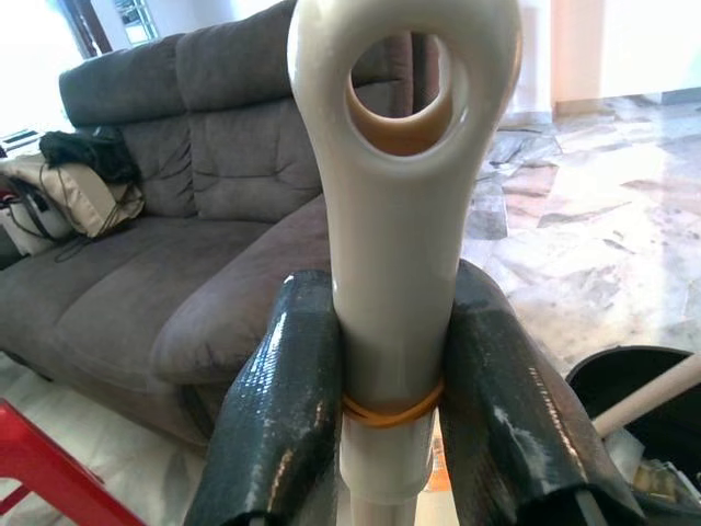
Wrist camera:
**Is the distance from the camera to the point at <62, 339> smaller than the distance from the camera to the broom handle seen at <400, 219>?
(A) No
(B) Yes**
A

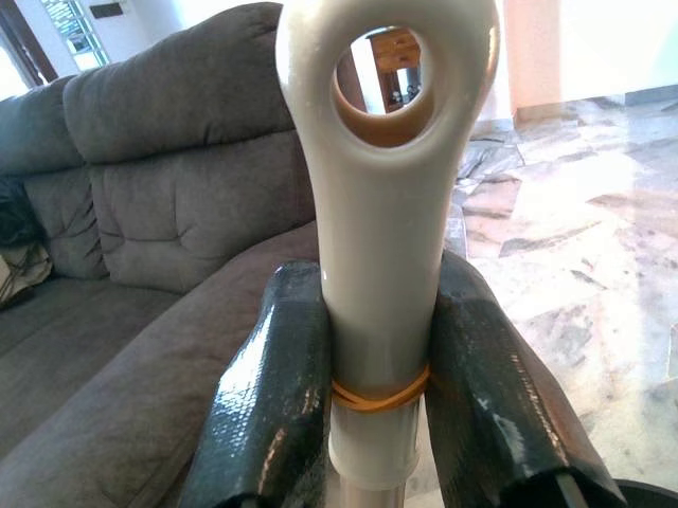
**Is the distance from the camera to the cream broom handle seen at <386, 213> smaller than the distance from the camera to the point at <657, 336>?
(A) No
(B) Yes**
B

